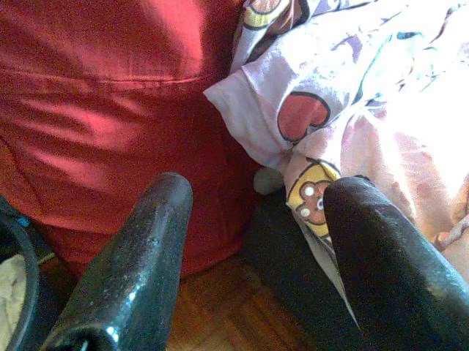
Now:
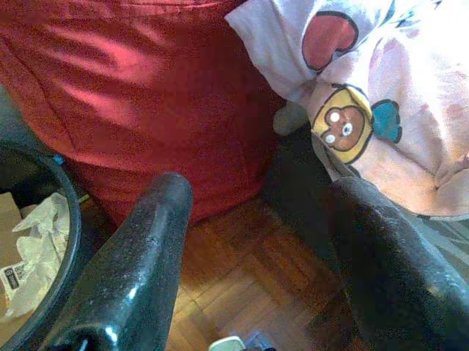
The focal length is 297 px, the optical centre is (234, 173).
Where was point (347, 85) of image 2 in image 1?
[321, 161]
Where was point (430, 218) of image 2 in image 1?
hidden
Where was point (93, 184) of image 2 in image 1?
[61, 246]
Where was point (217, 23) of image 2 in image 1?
[195, 97]
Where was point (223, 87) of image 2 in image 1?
[201, 152]
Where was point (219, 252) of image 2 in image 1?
[194, 317]
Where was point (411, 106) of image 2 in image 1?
[382, 184]
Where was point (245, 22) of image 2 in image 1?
[223, 97]
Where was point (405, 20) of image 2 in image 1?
[373, 100]
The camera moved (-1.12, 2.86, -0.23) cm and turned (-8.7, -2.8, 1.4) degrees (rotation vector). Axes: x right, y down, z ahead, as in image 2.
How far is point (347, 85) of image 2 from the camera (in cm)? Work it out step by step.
Match in image 1: (321, 161)
Lens distortion: small
With the camera's turn undone = (321, 161) rotated by (8.7, 2.8, -1.4) degrees = (338, 112)
Shift in y = 112 - 85 = 27 px
Pixels from centre = 112 - 173 = -61 px
Depth = (focal length * move down - pixels from centre * move ahead) / shift = (297 * 2.86 - (-61) * (-0.23)) / 27 = (849.42 - 14.03) / 27 = 835.39 / 27 = 30.9 cm
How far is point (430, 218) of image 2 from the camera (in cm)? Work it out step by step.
Match in image 1: hidden, so can't triangulate
Estimated depth ≈ 26.9 cm
